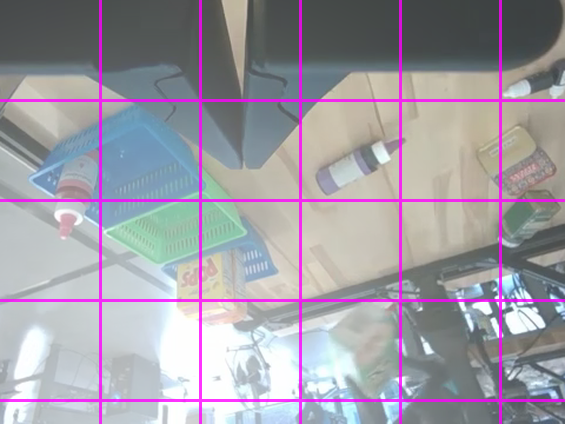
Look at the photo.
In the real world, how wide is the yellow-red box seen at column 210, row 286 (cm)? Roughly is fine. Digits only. 8
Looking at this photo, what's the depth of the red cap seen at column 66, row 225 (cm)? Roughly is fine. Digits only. 38
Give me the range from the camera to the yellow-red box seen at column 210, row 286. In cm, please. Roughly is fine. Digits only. 53
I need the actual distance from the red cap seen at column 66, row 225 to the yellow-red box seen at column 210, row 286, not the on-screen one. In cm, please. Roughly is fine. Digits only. 21
